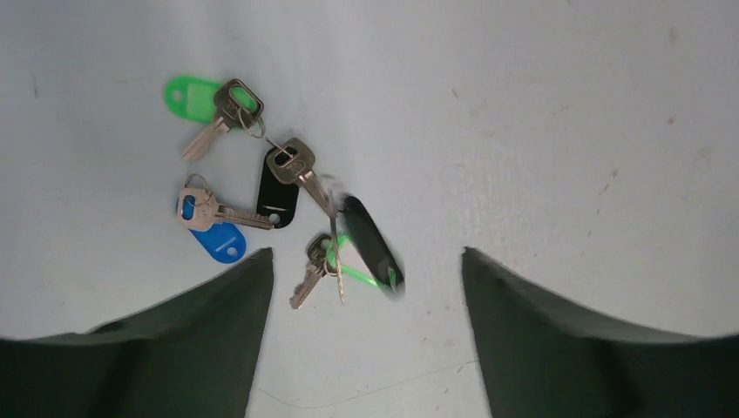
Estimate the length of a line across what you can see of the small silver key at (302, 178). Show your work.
True span ≈ 4.7 cm
Opposite edges: (281, 146), (327, 215)
Apparent span = √((327 - 281)² + (215 - 146)²) = 83 px
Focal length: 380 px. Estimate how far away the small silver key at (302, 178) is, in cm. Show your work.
Depth = focal length × true span / apparent span = 380 × 4.7 / 83 = 21.5 cm
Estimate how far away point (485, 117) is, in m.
0.22
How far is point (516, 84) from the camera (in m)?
0.22
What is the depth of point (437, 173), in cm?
22.4
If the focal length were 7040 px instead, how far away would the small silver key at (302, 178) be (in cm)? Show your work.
Depth = focal length × true span / apparent span = 7040 × 4.7 / 83 = 398.7 cm
